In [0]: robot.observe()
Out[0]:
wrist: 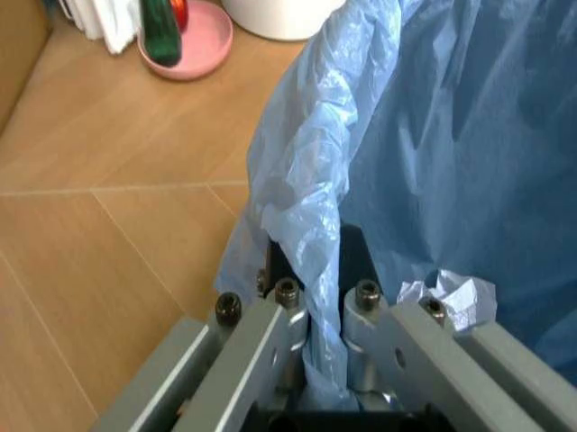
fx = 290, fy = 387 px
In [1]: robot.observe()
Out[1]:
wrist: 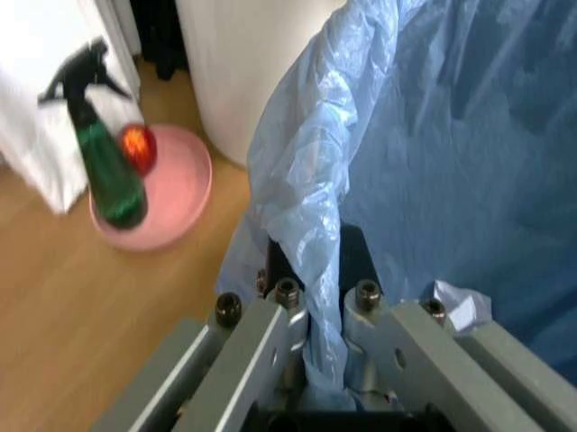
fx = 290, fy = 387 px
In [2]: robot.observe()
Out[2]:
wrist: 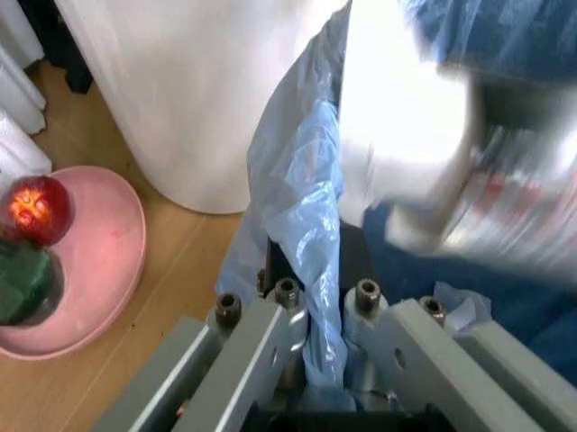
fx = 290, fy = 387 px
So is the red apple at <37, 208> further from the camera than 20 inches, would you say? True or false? false
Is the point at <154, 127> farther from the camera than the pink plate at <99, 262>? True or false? false
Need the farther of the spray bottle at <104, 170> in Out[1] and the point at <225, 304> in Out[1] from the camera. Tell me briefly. The spray bottle at <104, 170> in Out[1].
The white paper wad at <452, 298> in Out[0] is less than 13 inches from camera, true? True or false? true
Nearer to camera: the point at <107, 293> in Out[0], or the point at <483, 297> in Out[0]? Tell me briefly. the point at <483, 297> in Out[0]
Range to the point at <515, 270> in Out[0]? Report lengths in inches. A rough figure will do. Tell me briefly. I'd say 8 inches.
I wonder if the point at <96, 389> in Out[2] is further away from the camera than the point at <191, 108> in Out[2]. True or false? true
